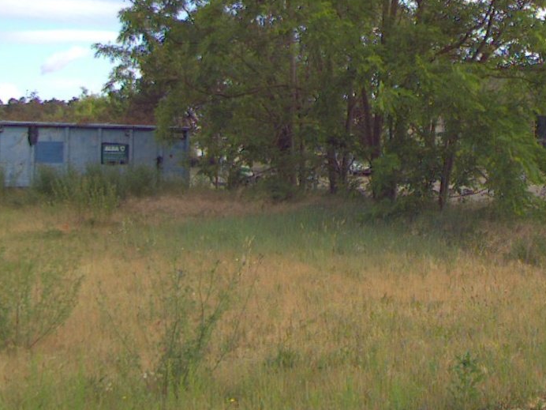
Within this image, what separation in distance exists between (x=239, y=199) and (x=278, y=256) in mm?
3760

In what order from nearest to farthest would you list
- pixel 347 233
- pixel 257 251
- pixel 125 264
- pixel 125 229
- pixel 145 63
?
pixel 125 264, pixel 257 251, pixel 347 233, pixel 125 229, pixel 145 63

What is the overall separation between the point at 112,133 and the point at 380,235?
9.79m

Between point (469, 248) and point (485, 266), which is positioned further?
point (469, 248)

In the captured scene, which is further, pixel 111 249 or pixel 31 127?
pixel 31 127

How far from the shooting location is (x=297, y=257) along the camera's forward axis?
9.45 meters

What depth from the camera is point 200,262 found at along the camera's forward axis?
9131 millimetres

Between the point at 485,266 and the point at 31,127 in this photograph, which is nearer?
the point at 485,266

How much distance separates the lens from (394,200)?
1163 cm

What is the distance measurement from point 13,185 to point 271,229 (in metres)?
7.42

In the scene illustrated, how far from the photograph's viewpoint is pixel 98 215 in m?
12.8

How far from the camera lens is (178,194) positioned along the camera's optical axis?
47.4ft

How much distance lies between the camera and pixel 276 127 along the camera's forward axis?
1772 centimetres

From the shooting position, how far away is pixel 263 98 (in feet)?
52.1

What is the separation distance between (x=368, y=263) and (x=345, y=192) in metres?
3.85

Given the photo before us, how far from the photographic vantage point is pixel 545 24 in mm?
10020

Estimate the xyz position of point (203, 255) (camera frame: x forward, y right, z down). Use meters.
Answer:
(9.57, -0.82, 0.58)

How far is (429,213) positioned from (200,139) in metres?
4.81

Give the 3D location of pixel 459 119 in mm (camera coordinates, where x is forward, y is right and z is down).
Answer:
(12651, 3093, -1353)

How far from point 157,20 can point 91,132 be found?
140 inches

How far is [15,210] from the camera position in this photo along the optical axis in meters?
14.2

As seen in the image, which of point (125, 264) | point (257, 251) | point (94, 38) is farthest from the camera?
point (94, 38)

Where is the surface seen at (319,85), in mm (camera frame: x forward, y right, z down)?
(13266, 808, -1974)
